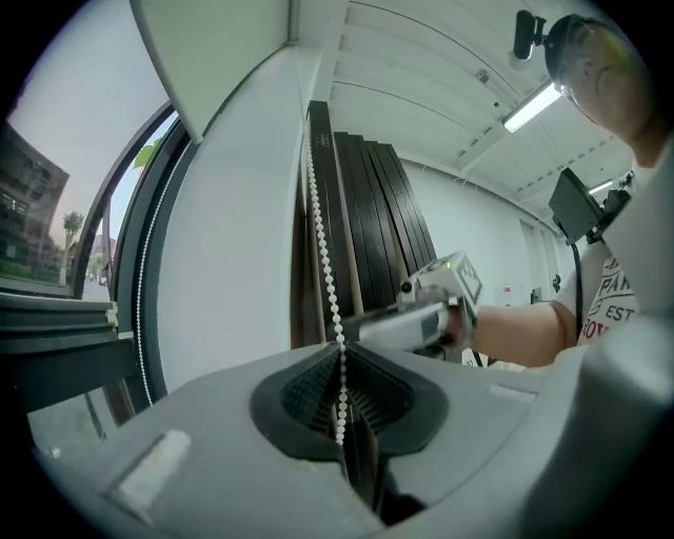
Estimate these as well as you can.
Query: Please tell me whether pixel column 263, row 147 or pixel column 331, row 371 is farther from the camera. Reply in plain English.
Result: It's pixel column 263, row 147.
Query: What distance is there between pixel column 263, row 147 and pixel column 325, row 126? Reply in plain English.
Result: About 22.2cm.
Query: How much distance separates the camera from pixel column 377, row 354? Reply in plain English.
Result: Somewhere near 8.5cm.
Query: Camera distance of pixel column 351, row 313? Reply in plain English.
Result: 30.1cm or so.
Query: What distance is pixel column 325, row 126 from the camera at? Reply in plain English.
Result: Around 37.6cm.
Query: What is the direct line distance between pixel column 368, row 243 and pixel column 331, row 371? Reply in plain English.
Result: About 40.2cm.
